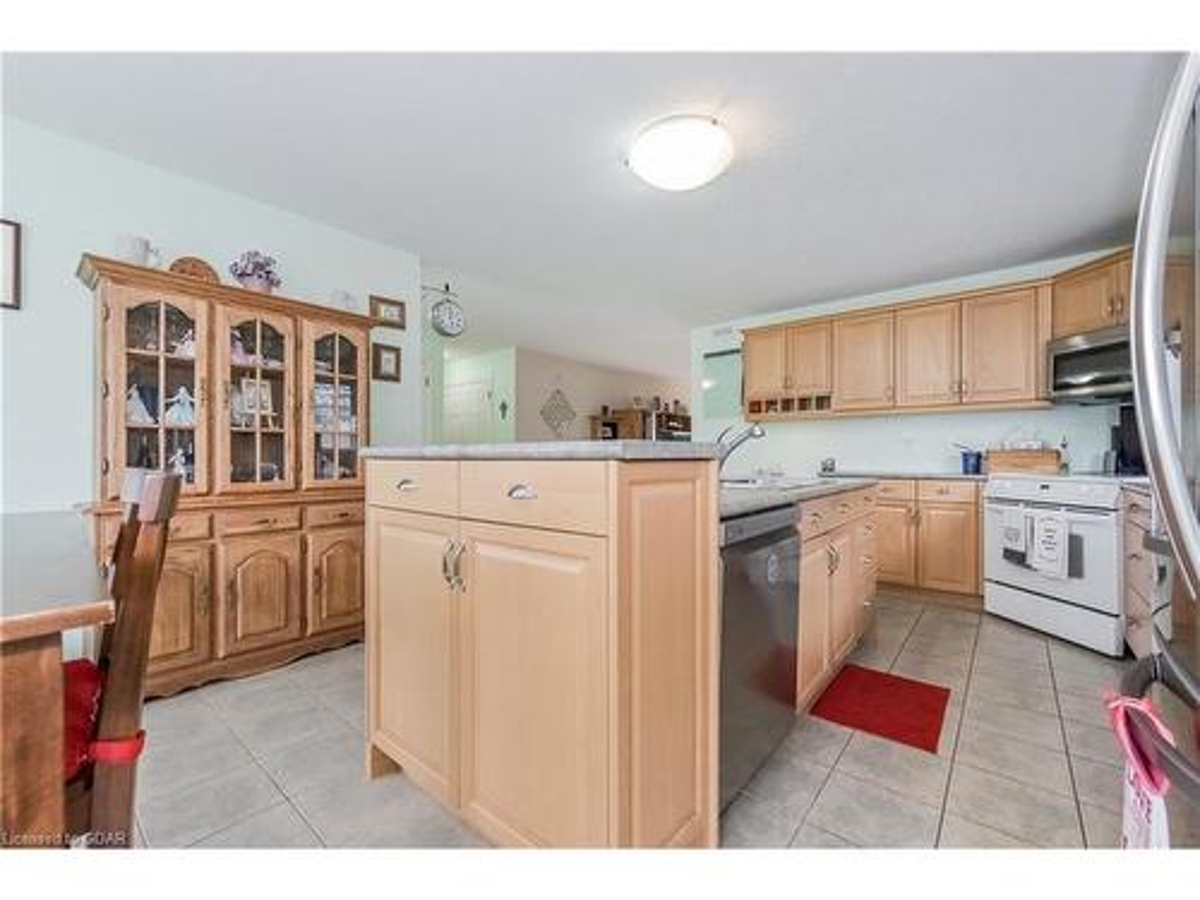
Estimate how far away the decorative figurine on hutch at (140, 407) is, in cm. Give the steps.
Edge pixels: (133, 384), (153, 424)
True size ≈ 18.4 cm
Size in the image = sqrt((153 - 133)^2 + (424 - 384)^2) = 45 px
Focal length ≈ 510 px
Distance = focal length * true size / size in the image = 510 * 18.4 / 45 = 208.5 cm
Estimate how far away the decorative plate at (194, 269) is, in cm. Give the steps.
Edge pixels: (169, 265), (220, 279)
True size ≈ 24.2 cm
Size in the image = sqrt((220 - 169)^2 + (279 - 265)^2) = 53 px
Distance = focal length * true size / size in the image = 510 * 24.2 / 53 = 232.9 cm
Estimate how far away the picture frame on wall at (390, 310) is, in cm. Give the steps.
Edge pixels: (369, 312), (407, 312)
True size ≈ 23.6 cm
Size in the image = 407 - 369 = 38 px
Distance = focal length * true size / size in the image = 510 * 23.6 / 38 = 316.7 cm
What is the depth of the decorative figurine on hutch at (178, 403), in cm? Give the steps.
Edge pixels: (180, 385), (180, 426)
True size ≈ 17.5 cm
Size in the image = 426 - 385 = 41 px
Distance = focal length * true size / size in the image = 510 * 17.5 / 41 = 217.7 cm
